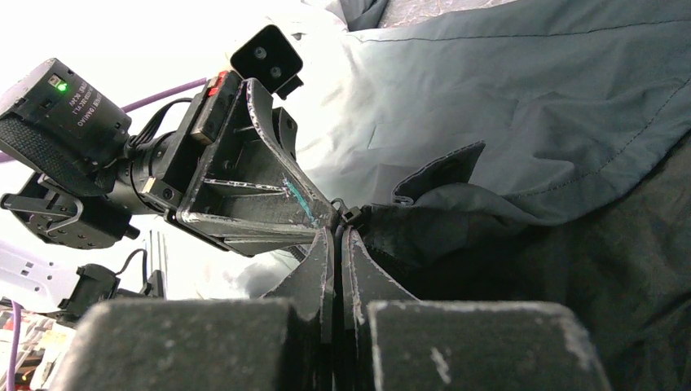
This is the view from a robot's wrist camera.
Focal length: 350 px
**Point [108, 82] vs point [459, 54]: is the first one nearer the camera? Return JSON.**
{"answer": false}

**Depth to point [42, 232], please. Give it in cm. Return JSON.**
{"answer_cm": 27.0}

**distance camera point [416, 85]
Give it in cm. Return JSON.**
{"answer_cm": 35.5}

